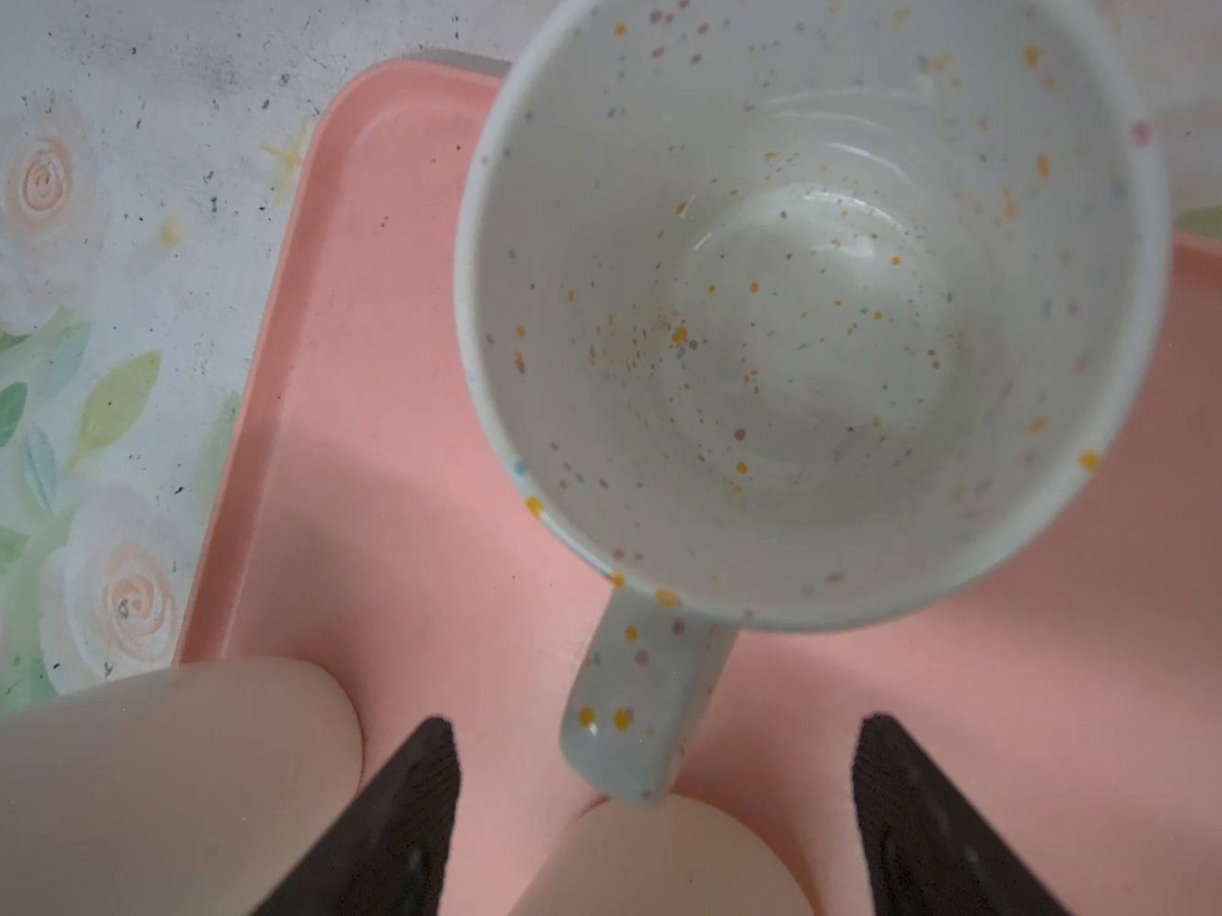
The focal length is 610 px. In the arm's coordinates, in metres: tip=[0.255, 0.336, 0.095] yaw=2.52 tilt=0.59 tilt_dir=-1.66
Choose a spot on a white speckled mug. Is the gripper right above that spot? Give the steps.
White speckled mug: at (802, 257)
Spot straight below the gripper: (648, 751)
Error right in the image ≈ 0.018 m
Error up in the image ≈ 0.086 m
Image right, in the arm's axes = (cos(yaw), sin(yaw)) = (cos(2.52), sin(2.52)) = (-0.813, 0.582)
Image up, in the arm's axes = (-sin(yaw), cos(yaw)) = (-0.582, -0.813)
Move = error right × image right + error up × image up = 0.018 × (-0.813, 0.582) + 0.086 × (-0.582, -0.813) = (-0.065, -0.059) m
New position = tip + move = (0.255, 0.336) + (-0.065, -0.059) = (0.190, 0.277) m
Length of the move = √((-0.065)² + (-0.059)²) = 0.088 m
Lined up (within 0.02 m)? 0.088 ≥ 0.02, so no
